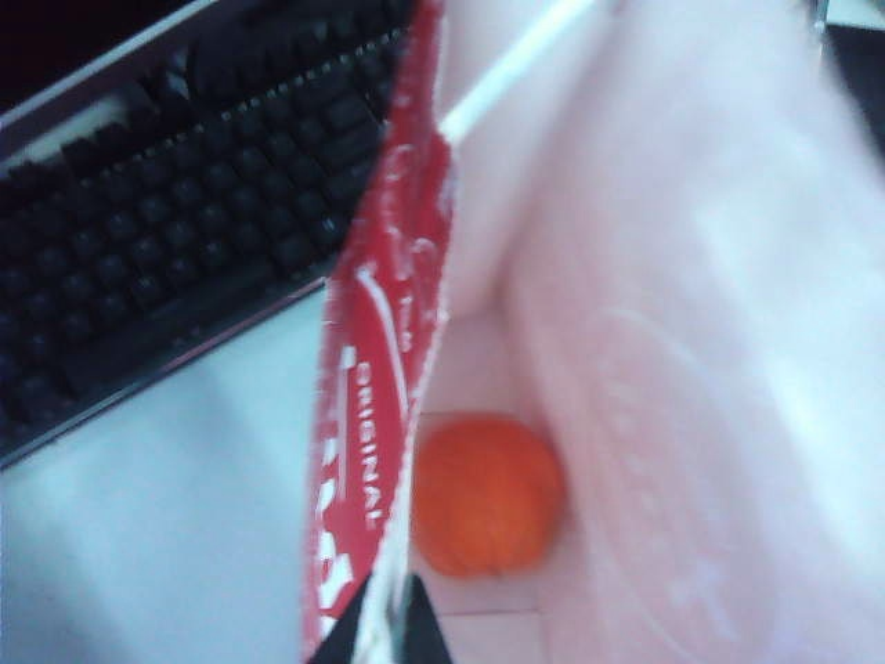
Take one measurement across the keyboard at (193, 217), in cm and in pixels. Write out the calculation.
True size ≈ 14.4 cm
Endpoints: (133, 111), (253, 321)
Apparent size = √((253 - 133)² + (321 - 111)²) = 242 px
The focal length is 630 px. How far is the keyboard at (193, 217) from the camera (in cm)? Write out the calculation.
Depth = focal length · true size / apparent size = 630 · 14.4 / 242 = 37.5 cm
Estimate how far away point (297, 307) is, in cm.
37.6
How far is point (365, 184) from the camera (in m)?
0.37
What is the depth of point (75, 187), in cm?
35.1
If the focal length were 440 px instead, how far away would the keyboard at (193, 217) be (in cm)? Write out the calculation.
Depth = focal length · true size / apparent size = 440 · 14.4 / 242 = 26.2 cm
